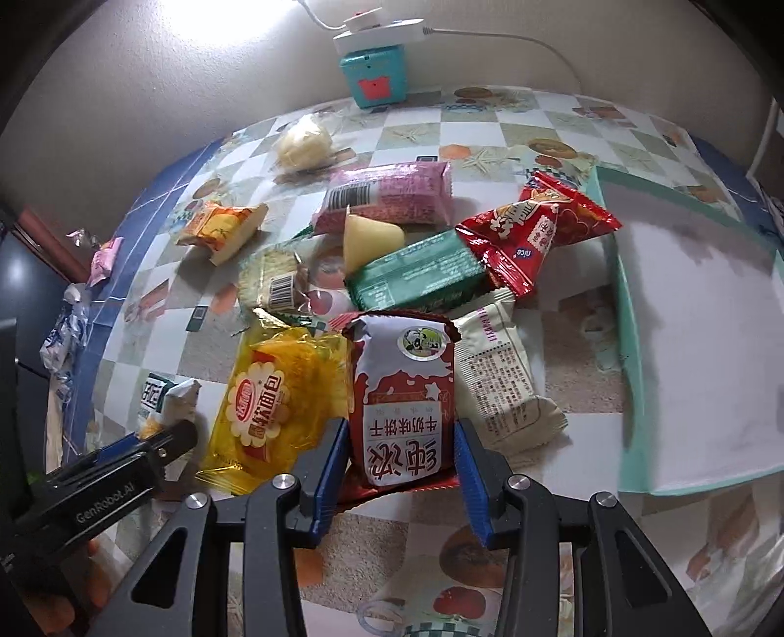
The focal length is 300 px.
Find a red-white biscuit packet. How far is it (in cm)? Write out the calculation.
Position in the image: (402, 392)
Endpoints: (396, 487), (401, 312)
Size in the image = √((401 − 396)² + (487 − 312)²) = 175 px
Physical size ≈ 6.5 cm
Depth = focal length × physical size / size in the image = 300 × 6.5 / 175 = 11.1 cm
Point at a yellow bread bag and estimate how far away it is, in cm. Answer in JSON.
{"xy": [272, 401], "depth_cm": 13.1}
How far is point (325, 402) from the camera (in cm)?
13.9
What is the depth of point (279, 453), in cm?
12.6
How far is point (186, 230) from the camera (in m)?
0.23
